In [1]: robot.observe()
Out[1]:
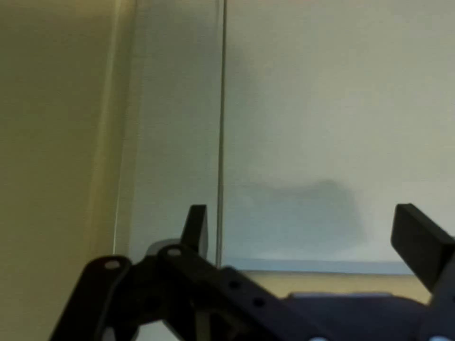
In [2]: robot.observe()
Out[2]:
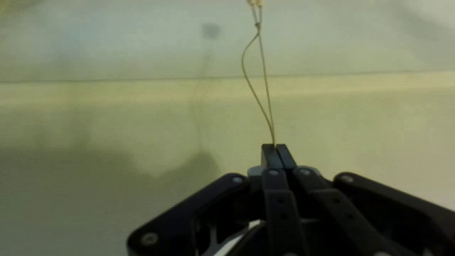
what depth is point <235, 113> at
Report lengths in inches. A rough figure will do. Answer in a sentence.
The depth at point <235, 113> is 11 in.
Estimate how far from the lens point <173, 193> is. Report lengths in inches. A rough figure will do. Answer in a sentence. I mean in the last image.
Point <173, 193> appears at a camera distance of 9 in.
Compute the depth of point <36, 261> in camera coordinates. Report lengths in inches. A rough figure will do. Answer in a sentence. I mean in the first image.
From the lens, point <36, 261> is about 9 in away.
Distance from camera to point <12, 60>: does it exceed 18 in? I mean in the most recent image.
nope
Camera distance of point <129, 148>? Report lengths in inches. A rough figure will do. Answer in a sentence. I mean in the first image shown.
Measured from the camera, point <129, 148> is 9 in away.
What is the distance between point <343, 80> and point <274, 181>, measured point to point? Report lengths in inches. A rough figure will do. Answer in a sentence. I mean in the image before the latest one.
The vector from point <343, 80> to point <274, 181> has a length of 3 in.
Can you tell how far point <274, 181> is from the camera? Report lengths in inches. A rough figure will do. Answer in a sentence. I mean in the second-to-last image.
The estimated depth of point <274, 181> from the camera is 8 in.
